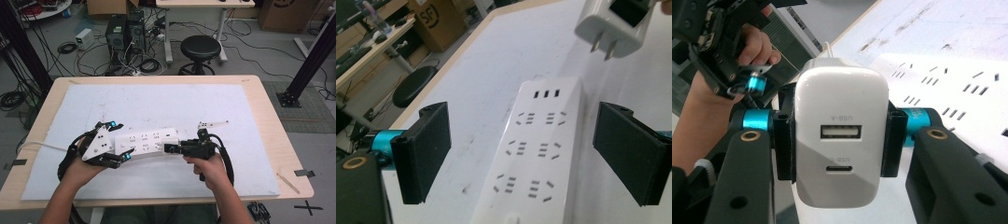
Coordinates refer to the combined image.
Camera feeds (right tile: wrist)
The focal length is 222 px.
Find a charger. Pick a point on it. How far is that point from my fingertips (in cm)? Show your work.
Where the fingertips would meet: at (830, 124), depth ≈ 11.2 cm
Charger: at (840, 137), depth ≈ 7.9 cm
Forward = object depth - fingertip depth = 7.9 - 11.2 = -3.3 cm
Right of the fingertips ≈ 0.1 cm
Down from the fingertips ≈ 0.3 cm
Straight-line distance = √(forward² + right² + down²) = √((-3.3)² + 0.1² + 0.3²) = 3.3 cm
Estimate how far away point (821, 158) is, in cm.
8.0
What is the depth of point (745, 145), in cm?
6.8
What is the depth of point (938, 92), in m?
0.19
